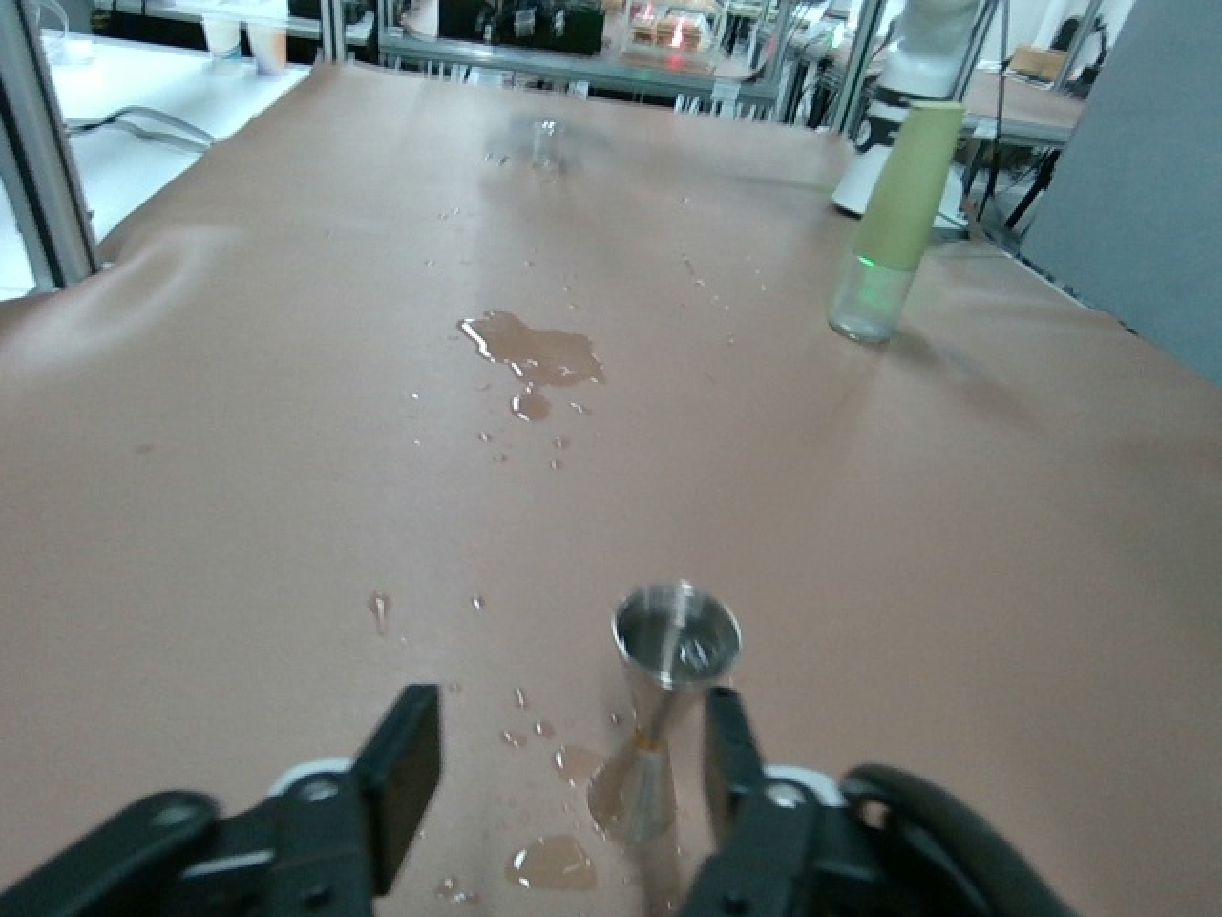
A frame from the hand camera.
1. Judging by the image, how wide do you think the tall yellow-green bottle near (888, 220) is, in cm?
6.9 cm
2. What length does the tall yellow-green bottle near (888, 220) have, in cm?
23.8 cm
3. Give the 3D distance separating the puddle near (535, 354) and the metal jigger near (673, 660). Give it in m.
0.463 m
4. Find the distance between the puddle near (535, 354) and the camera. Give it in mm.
675 mm
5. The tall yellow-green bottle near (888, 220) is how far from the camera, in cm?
74.1 cm
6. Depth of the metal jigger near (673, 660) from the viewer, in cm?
25.4 cm
